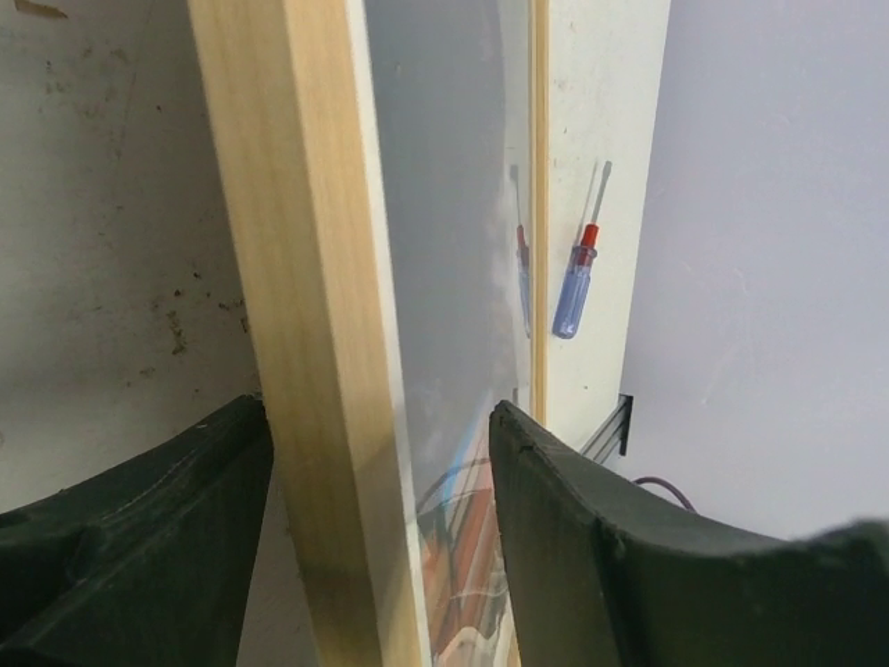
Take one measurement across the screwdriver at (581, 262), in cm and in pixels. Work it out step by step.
True size ≈ 16.9 cm
Opposite edges: (562, 338), (607, 161)
Apparent size = √((607 − 562)² + (338 − 161)²) = 183 px
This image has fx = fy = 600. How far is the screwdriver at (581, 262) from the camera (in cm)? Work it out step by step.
Distance = focal length × true size ÷ apparent size = 600 × 16.9 ÷ 183 = 55.4 cm
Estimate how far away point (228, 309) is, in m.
0.216
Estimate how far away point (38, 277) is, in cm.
15.9
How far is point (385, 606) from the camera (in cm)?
12.8
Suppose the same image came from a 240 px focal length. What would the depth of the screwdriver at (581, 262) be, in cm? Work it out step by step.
Distance = focal length × true size ÷ apparent size = 240 × 16.9 ÷ 183 = 22.2 cm
